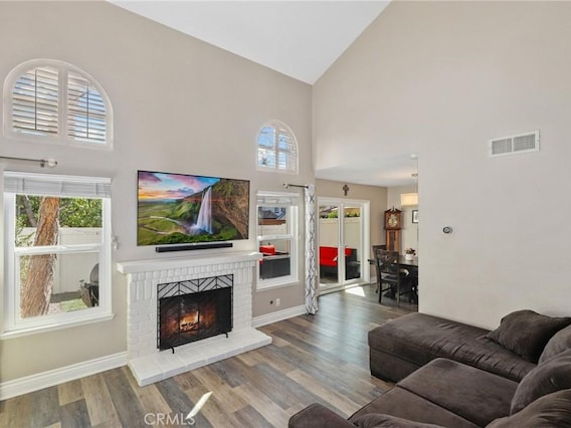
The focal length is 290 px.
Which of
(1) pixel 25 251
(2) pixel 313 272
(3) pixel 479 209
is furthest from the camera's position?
(2) pixel 313 272

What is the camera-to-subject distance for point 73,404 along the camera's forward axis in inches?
102

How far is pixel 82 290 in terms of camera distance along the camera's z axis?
317 centimetres

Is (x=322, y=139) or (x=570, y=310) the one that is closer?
(x=570, y=310)

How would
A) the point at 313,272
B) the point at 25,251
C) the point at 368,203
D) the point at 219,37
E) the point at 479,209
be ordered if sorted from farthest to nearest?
the point at 368,203
the point at 313,272
the point at 219,37
the point at 479,209
the point at 25,251

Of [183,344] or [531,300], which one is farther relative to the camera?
[183,344]

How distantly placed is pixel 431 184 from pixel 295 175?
215cm

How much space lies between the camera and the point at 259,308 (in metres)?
4.62

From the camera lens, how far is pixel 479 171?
3377 mm

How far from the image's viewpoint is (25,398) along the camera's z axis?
2.66 metres

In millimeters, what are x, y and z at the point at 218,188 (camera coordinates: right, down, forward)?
(-942, -358, 4072)

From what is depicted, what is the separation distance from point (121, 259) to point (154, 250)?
1.22 ft

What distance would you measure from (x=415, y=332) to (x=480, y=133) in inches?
90.3

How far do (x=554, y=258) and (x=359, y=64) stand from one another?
3.49 metres

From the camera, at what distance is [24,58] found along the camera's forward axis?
9.09 ft

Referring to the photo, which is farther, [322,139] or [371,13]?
[322,139]

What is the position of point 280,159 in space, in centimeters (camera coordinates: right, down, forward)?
(-8, -93, 497)

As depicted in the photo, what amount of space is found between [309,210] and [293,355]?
2369mm

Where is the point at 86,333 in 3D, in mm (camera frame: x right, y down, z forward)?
(-2158, 1293, 3099)

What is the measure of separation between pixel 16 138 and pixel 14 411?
2.48 meters

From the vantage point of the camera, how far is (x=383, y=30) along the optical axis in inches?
168

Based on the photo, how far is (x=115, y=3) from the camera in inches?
128

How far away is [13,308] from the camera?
2.76 m
